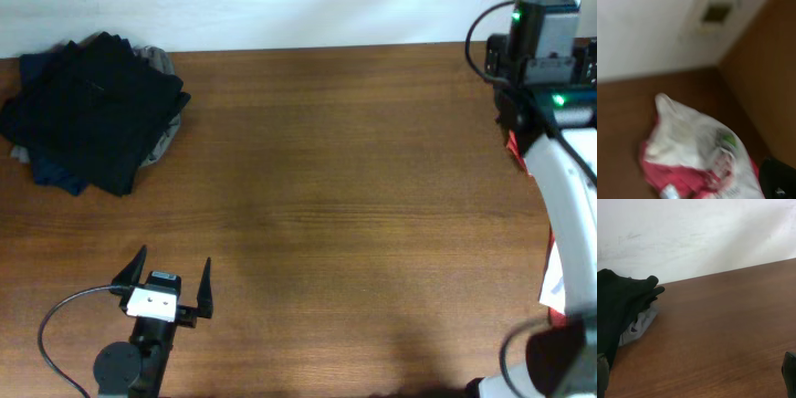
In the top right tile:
I need to point straight at the red T-shirt located at 677,179. How much left/right, how much up/down? Answer in a sentence. Shift it 0.3 cm to the right and 24.3 cm down.
Is the white T-shirt located at 694,137 sitting left or right of the fingertips? Answer in a sentence. It's right for the white T-shirt located at 694,137.
Please estimate how far the red T-shirt located at 677,179 lies ahead of the gripper tips along its pointing axis. Answer in a sentence. It's 20.3 cm.
